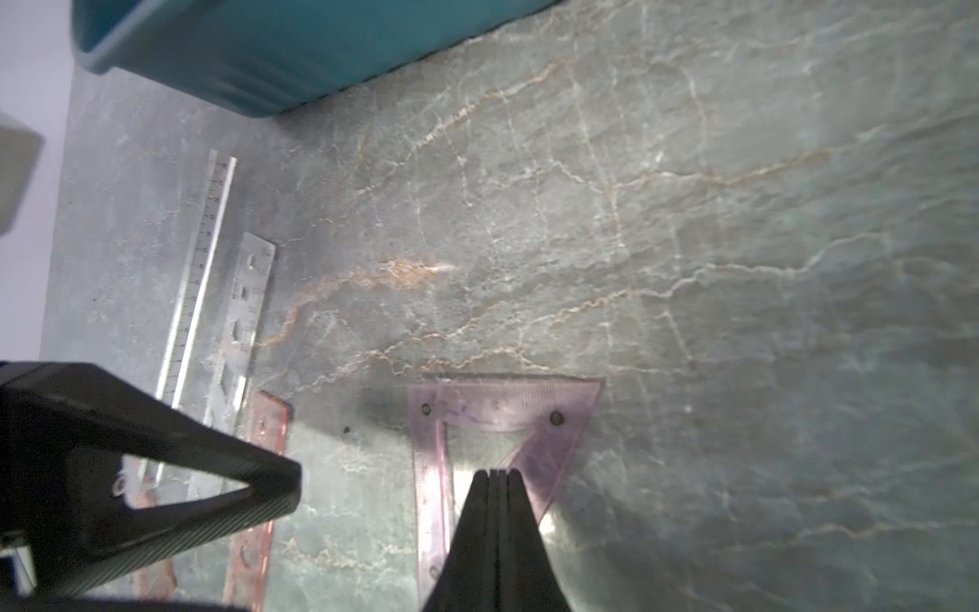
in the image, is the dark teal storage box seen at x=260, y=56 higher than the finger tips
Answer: yes
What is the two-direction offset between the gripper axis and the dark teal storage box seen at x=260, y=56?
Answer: 9 cm to the left; 11 cm up
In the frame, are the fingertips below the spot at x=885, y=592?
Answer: no
